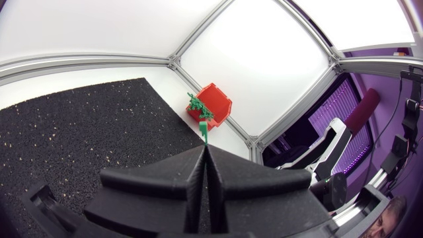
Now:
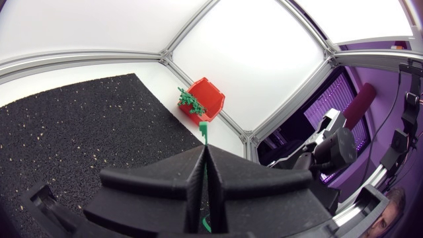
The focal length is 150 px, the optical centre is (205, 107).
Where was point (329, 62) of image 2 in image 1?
[334, 69]
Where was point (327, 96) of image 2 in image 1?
[331, 102]
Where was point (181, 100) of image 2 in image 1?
[191, 105]
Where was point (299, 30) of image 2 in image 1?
[305, 37]
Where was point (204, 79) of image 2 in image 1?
[212, 84]
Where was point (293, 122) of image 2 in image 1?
[297, 128]
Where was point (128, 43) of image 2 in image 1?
[138, 47]
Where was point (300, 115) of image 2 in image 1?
[304, 120]
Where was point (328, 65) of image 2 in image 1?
[332, 71]
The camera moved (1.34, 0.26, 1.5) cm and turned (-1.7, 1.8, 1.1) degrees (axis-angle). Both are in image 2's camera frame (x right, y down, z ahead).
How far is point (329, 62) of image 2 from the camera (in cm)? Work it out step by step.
Same point in image 1: (334, 69)
Lens distortion: too large to triangulate
Depth by eye ≈ 61.6 cm
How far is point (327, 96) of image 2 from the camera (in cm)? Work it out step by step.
Same point in image 1: (331, 102)
Lens distortion: too large to triangulate
Depth by eye ≈ 205.5 cm
